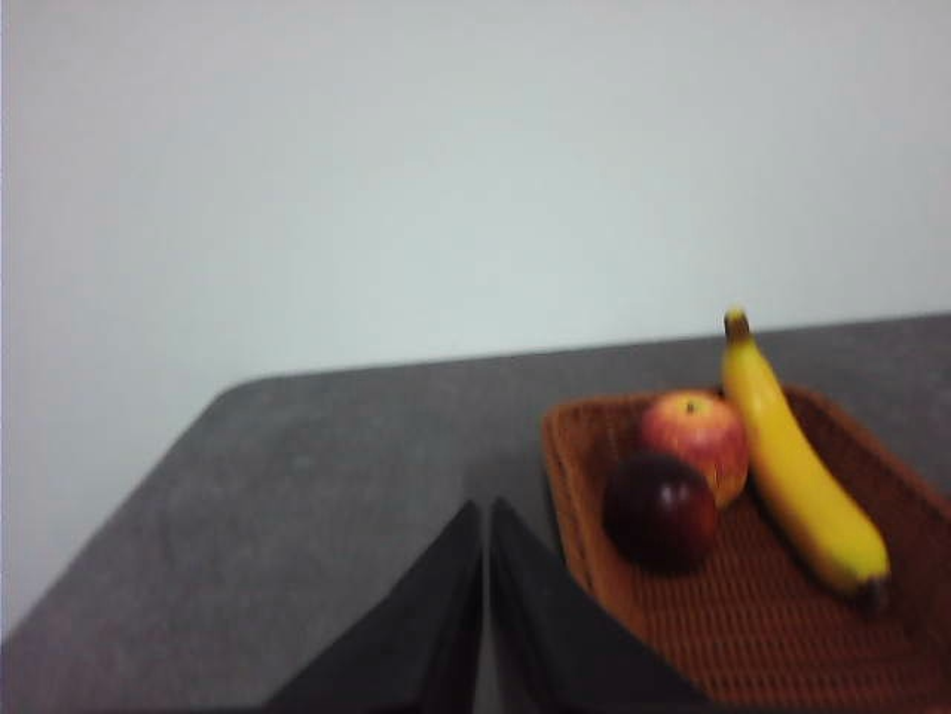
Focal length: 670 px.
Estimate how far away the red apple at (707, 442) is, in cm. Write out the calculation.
Actual size ~ 6.9 cm
Endpoints: (655, 401), (746, 473)
Size in pixels = sqrt((746 - 655)**2 + (473 - 401)**2) = 116 px
Depth = focal length * actual size / size in pixels = 670 * 6.9 / 116 = 39.9 cm
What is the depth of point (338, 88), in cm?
65.2
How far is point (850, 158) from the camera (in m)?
0.70
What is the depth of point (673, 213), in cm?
71.3
